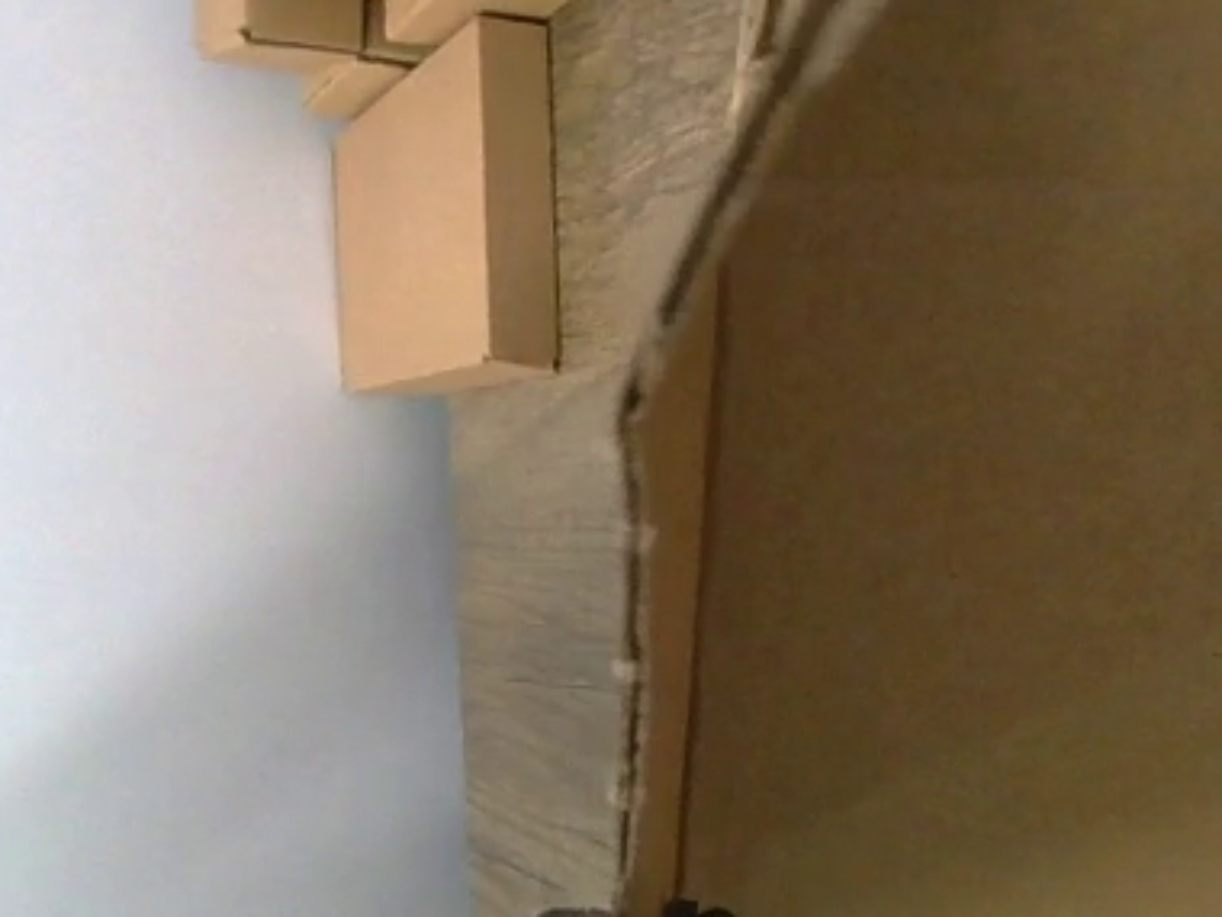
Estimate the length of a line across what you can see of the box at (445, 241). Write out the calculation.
Real size ≈ 13.7 cm
Edge pixels: (438, 51), (451, 386)
Size in pixels = √((451 − 438)² + (386 − 51)²) = 335 px
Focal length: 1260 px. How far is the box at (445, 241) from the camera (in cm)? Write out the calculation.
Distance from the camera = focal length × real size / size in pixels = 1260 × 13.7 / 335 = 51.5 cm
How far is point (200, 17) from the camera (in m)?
0.572
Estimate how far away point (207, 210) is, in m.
0.634
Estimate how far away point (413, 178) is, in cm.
54.4
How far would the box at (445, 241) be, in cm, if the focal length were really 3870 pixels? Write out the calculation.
Distance from the camera = focal length × real size / size in pixels = 3870 × 13.7 / 335 = 158.3 cm
